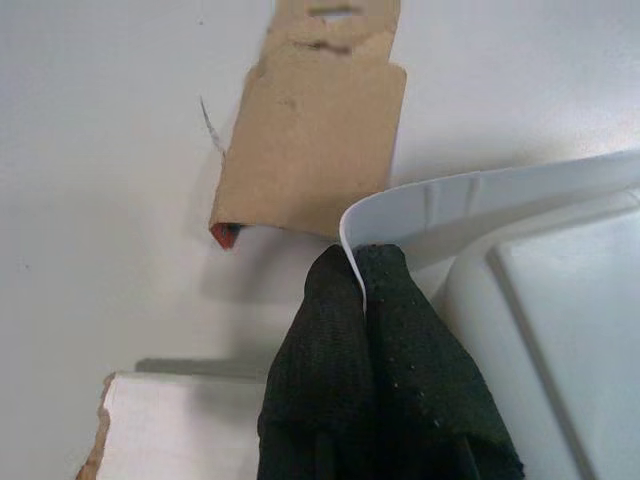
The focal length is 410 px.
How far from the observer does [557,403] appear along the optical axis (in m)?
0.071

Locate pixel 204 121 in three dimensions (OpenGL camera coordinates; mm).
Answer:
(-47, 47, -159)

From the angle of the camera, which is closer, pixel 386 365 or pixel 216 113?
pixel 386 365

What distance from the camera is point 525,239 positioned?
3.79 inches

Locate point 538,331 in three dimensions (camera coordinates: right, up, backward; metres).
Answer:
(0.042, -0.018, -0.079)

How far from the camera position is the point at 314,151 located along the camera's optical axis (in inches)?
5.19

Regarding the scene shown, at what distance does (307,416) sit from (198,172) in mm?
114

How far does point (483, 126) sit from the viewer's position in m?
0.130

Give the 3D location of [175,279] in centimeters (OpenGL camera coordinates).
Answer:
(-4.8, -1.3, -13.2)

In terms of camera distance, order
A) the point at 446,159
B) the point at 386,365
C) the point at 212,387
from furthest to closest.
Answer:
the point at 446,159 > the point at 212,387 > the point at 386,365

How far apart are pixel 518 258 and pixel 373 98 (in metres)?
0.080

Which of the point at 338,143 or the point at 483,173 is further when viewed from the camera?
the point at 338,143

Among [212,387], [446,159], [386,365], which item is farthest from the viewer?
[446,159]

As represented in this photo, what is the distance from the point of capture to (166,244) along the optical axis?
0.138 metres

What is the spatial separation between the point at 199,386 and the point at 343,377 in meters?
0.054

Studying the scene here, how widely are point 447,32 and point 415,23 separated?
0.044 feet

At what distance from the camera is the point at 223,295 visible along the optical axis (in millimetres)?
126

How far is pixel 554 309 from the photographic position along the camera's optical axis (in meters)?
0.081

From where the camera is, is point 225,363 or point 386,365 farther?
point 225,363

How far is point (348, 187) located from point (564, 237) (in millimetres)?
61

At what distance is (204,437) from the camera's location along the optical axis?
3.58 inches

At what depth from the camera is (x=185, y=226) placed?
139 millimetres
